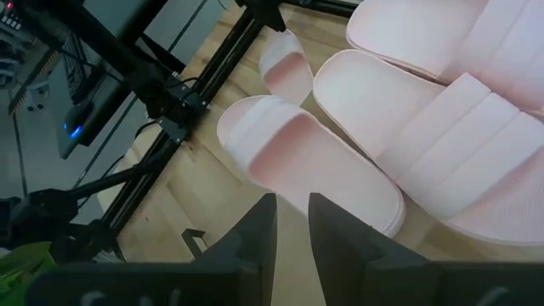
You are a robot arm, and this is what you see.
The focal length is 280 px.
Q: Were this image turned on its side counterclockwise, would the pale pink slide located at [448, 138] be shown above or below the broad ribbed strap located at [273, 113]?
A: Above
Q: If a ripple spread out evenly in all directions from the camera, which object would it pass second, the broad ribbed strap located at [273, 113] or the pale pink slide located at [448, 138]?
A: The broad ribbed strap
Q: In image coordinates where x increases rightward, what sign, positive or negative, does the horizontal displacement from the broad ribbed strap located at [273, 113] to the pale pink slide located at [448, 138] have?
A: Positive
Q: If both were identical tools, which would look larger to this wrist camera, the broad ribbed strap located at [273, 113] or the pale pink slide located at [448, 138]?
A: The pale pink slide
